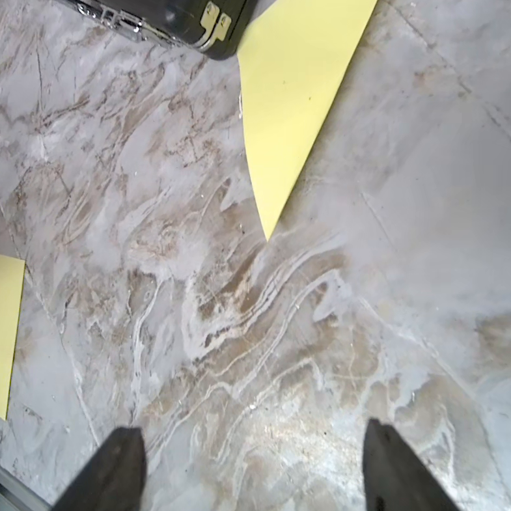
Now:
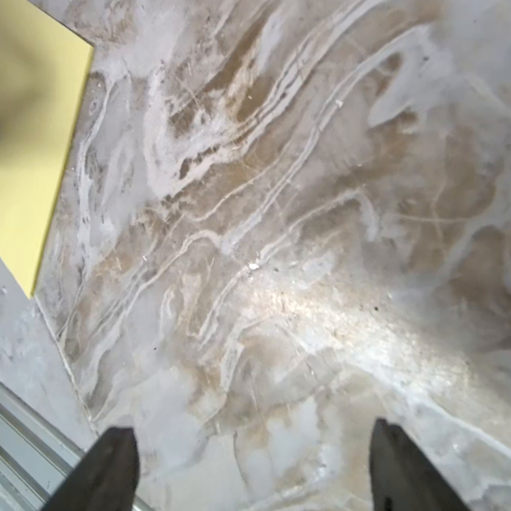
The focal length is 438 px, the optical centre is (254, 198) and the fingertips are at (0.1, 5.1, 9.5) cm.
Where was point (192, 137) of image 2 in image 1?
[213, 320]
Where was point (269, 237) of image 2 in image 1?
[261, 387]
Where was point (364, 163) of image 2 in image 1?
[312, 342]
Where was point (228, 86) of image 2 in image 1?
[235, 291]
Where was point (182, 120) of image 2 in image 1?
[207, 309]
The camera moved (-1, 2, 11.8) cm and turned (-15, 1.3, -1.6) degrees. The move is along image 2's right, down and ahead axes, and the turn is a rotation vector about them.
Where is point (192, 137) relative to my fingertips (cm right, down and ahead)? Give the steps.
Same point in image 1: (213, 320)
Lens distortion: small, but non-square pixels can throw off triangulation
Estimated depth ≈ 18.1 cm
Right of the camera = (x - centre x) · depth / focal length = (192 - 254) · 18.1 / 438 = -2.6 cm
Down from the camera = (y - centre y) · depth / focal length = (137 - 198) · 18.1 / 438 = -2.5 cm
From the fingertips = (right, down, depth) - fingertips = (-2.6, -2.5, 18.1) - (0.1, 5.1, 9.5) = (-2.7, -7.6, 8.6) cm
If I closed now, would that point be between the fingertips? no
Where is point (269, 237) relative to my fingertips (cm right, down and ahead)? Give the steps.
Same point in image 1: (261, 387)
Lens distortion: small, but non-square pixels can throw off triangulation
Estimated depth ≈ 16.4 cm
Right of the camera = (x - centre x) · depth / focal length = (269 - 254) · 16.4 / 438 = 0.6 cm
Down from the camera = (y - centre y) · depth / focal length = (237 - 198) · 16.4 / 438 = 1.5 cm
From the fingertips = (right, down, depth) - fingertips = (0.6, 1.5, 16.4) - (0.1, 5.1, 9.5) = (0.5, -3.6, 6.9) cm
If I closed now, would that point be between the fingertips? no
